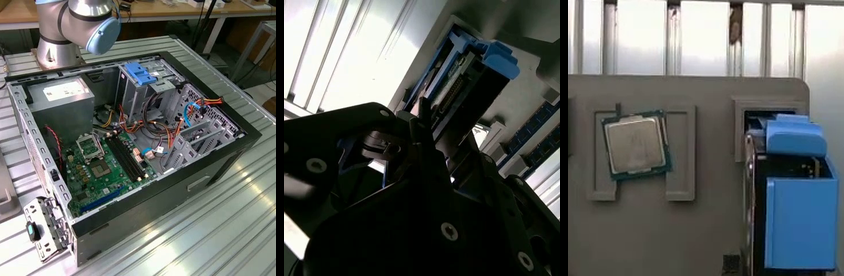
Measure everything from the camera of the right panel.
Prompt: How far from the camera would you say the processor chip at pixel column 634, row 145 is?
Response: 26.8 centimetres.

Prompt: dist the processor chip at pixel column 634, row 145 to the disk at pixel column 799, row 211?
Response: 16.6 centimetres.

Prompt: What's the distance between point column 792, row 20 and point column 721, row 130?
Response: 8.5 centimetres.

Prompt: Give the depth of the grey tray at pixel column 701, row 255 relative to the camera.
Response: 28.6 centimetres.

